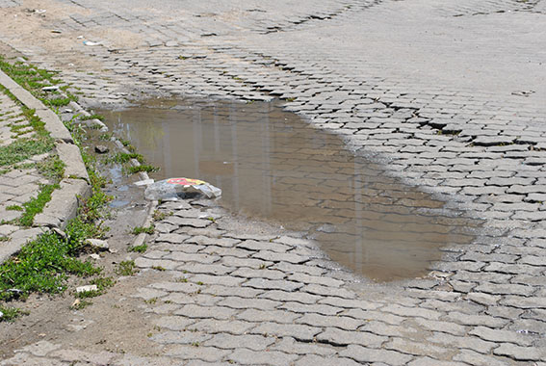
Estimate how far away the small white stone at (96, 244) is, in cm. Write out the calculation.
Opposite edges: (85, 241), (109, 246)
Physical span: about 19.3 cm
Span in pixels = sqrt((109 - 85)^2 + (246 - 241)^2) = 25 px
Focal length: about 1460 px
Distance = focal length * physical span / span in pixels = 1460 * 19.3 / 25 = 1127.1 cm
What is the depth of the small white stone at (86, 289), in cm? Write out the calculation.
Opposite edges: (75, 289), (97, 287)
Physical span: about 15.4 cm
Span in pixels = sqrt((97 - 75)^2 + (289 - 287)^2) = 22 px
Distance = focal length * physical span / span in pixels = 1460 * 15.4 / 22 = 1022.0 cm
